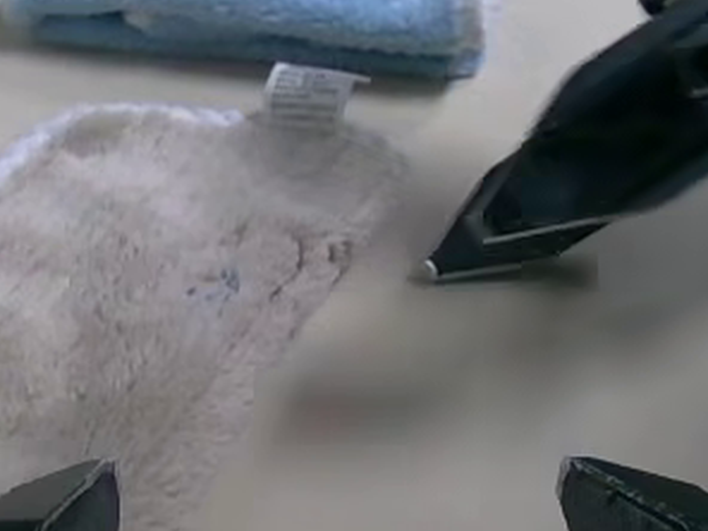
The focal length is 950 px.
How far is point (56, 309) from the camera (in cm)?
20.8
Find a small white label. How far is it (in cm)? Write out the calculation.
Position in the image: (304, 96)
Edges: (265, 92), (346, 103)
Size in pixels = √((346 - 265)² + (103 - 92)²) = 82 px
Real size ≈ 2.3 cm
Depth = focal length × real size / size in pixels = 950 × 2.3 / 82 = 26.6 cm
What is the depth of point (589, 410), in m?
0.197
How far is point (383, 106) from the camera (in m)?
0.289
